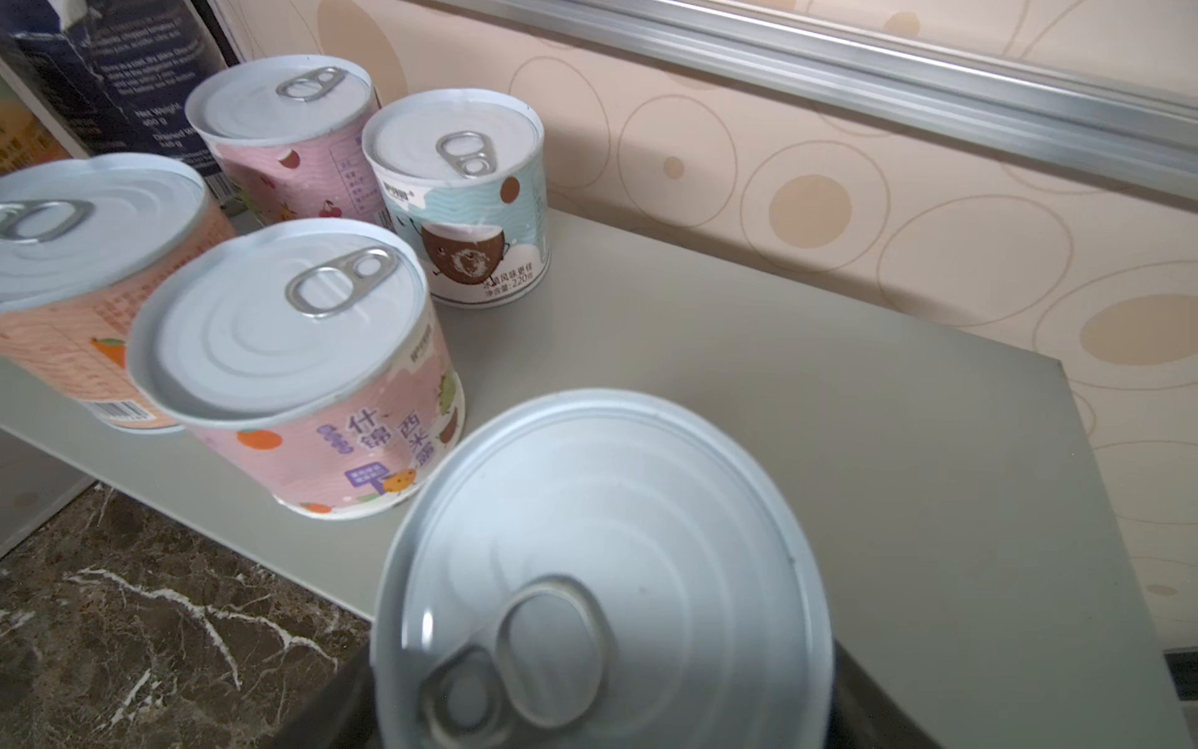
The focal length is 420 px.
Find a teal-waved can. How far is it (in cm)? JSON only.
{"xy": [455, 144], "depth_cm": 17.4}
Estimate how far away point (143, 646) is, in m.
0.407
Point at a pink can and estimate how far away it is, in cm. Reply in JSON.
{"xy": [289, 352], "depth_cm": 11.1}
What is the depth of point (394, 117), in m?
0.182
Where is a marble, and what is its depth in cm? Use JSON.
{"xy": [164, 646], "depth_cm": 40.8}
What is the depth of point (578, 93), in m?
0.341
